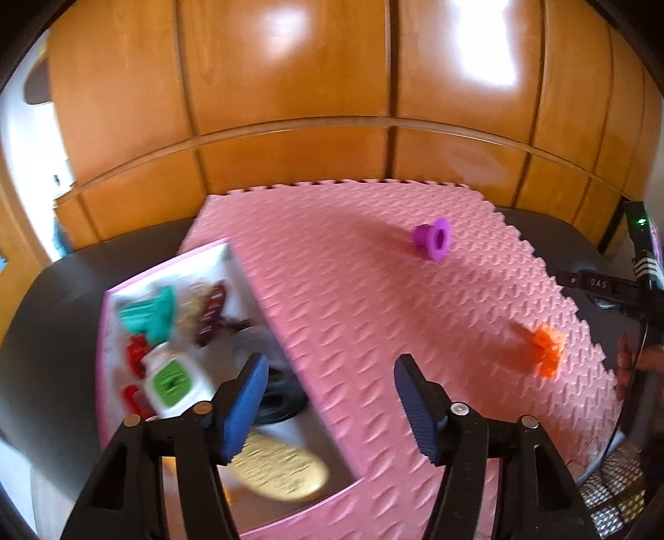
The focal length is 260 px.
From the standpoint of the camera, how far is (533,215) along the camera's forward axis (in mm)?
480

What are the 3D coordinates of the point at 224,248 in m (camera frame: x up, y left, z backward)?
(0.053, 0.135, -0.303)

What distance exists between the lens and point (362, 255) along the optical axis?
1.059 ft

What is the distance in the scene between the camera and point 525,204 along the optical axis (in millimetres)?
537

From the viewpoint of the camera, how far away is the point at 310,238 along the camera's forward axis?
0.347 metres

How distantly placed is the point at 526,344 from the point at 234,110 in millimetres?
572

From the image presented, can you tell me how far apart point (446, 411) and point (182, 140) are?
1.829 ft

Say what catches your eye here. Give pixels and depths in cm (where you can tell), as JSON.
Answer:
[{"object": "tan disc", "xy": [278, 474], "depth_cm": 13.0}, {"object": "black ring", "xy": [280, 401]}, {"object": "open pink box", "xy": [125, 287], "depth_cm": 24.9}, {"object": "pink foam mat", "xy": [353, 291], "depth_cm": 28.2}, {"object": "green label", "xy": [174, 380], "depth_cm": 15.6}]

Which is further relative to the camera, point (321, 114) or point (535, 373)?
point (321, 114)

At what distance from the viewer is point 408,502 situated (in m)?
0.134

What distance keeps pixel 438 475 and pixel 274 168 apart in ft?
1.735

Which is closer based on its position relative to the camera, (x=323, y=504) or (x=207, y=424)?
(x=207, y=424)

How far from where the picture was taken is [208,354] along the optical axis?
219mm

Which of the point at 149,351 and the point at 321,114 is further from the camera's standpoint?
the point at 321,114

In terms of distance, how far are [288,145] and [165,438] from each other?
488mm

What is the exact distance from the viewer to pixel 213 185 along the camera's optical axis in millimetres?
459

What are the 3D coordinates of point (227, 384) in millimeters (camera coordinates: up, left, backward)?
(-36, 39, -87)

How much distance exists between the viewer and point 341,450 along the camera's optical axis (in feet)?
0.470
